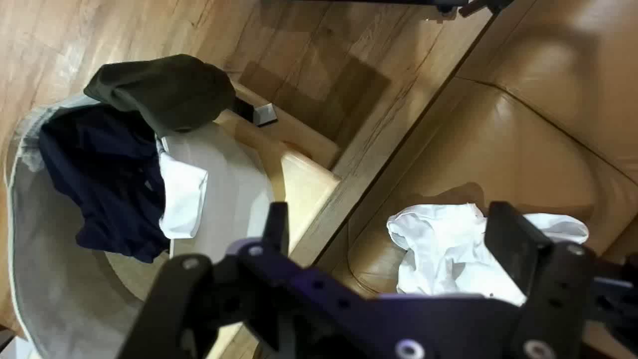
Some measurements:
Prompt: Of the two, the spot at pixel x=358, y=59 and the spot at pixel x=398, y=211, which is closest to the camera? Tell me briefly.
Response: It's the spot at pixel x=398, y=211.

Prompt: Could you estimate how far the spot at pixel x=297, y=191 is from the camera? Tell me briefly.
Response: Close to 35.0 inches.

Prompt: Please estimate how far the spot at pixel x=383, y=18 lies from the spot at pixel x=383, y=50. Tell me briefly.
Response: Looks like 3.9 inches.

